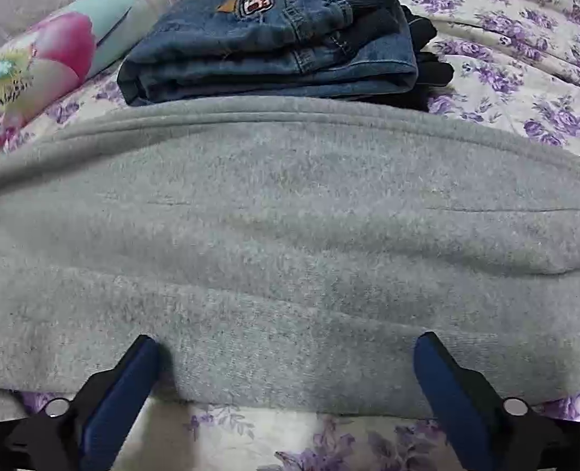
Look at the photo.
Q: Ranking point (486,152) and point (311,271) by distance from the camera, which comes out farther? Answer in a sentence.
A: Point (486,152) is farther.
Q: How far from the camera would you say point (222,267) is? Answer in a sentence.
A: Point (222,267) sits about 12.5 centimetres away.
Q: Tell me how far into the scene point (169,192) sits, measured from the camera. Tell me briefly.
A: Somewhere near 16.6 centimetres.
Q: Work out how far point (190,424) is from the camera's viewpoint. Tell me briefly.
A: Approximately 9.7 centimetres.
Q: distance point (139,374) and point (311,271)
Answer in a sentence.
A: I get 7.0 centimetres.
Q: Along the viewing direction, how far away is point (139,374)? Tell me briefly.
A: About 9.0 centimetres.
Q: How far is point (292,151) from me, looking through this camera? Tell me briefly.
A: Close to 17.2 centimetres.
